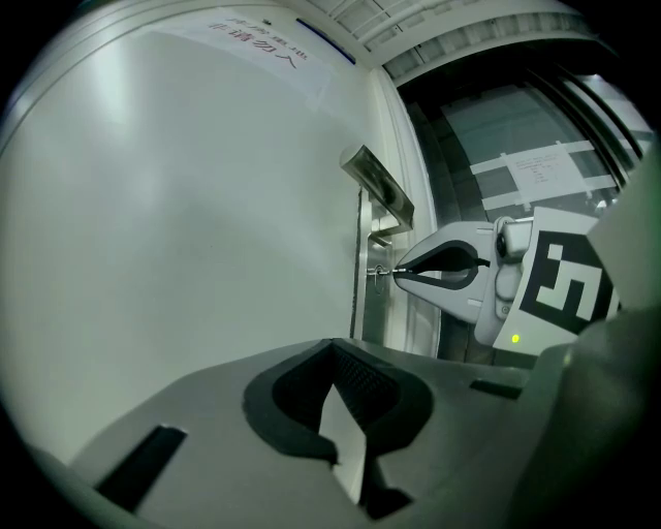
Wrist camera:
* **depth at pixel [365, 312]:** 7.0 inches
* **Euclidean pixel [384, 269]–pixel [383, 316]:** 2.6 inches
* **foreground pick, pixel [334, 395] vs pixel [207, 299]:** pixel [207, 299]
* **true distance pixel [334, 395] to pixel [458, 208]:** 23.4 inches
* **pixel [383, 316] depth value:** 8.0 inches
